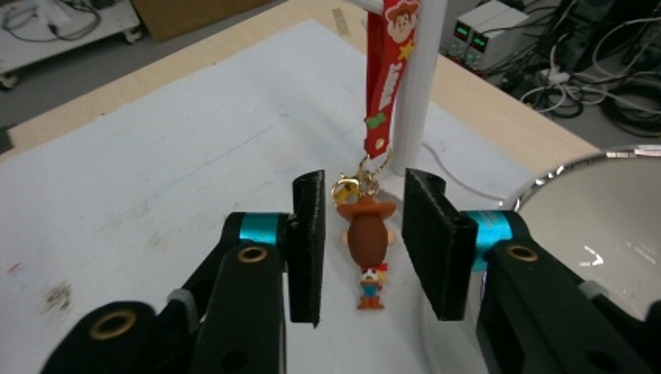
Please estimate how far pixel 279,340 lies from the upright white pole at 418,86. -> Around 16.9 centimeters
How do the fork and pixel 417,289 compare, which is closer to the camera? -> I don't see a fork.
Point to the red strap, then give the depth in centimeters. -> 385,77, 17.2 centimeters
